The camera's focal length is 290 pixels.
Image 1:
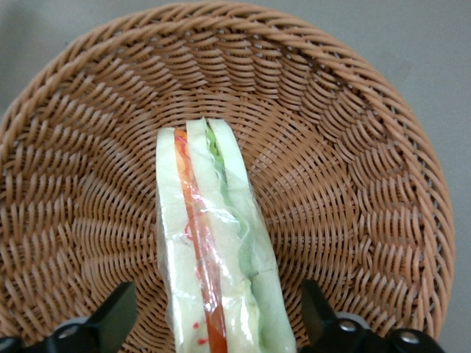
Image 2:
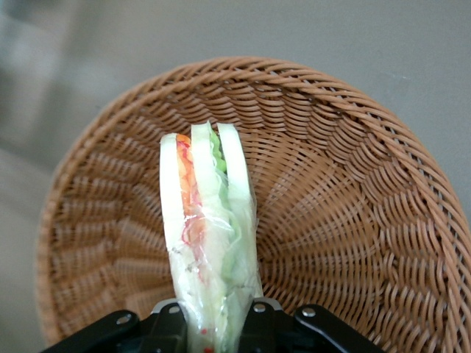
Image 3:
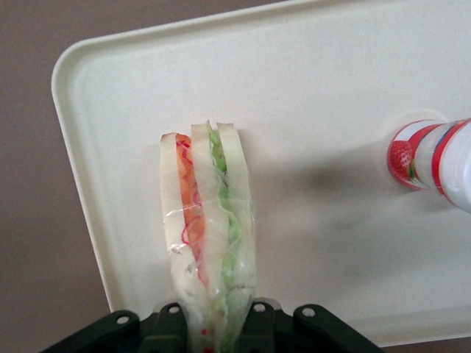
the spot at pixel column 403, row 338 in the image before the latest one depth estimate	0.188 metres
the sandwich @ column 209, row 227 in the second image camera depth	0.129 metres
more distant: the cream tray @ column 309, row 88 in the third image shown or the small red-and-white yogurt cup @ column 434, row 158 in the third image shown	the cream tray
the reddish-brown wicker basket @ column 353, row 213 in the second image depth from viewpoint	0.213 metres
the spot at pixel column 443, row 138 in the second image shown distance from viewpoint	0.216 metres
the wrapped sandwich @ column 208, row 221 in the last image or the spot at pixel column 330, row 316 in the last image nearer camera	the spot at pixel column 330, row 316 in the last image
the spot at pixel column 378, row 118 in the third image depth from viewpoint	0.204 metres
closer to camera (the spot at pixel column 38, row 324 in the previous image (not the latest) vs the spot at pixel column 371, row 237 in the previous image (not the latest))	the spot at pixel column 371, row 237 in the previous image (not the latest)
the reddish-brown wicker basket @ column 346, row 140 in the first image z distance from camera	0.190 metres
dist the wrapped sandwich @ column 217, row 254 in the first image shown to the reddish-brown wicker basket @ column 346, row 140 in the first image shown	0.120 metres
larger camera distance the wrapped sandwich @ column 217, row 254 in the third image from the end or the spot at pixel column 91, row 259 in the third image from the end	the spot at pixel column 91, row 259 in the third image from the end
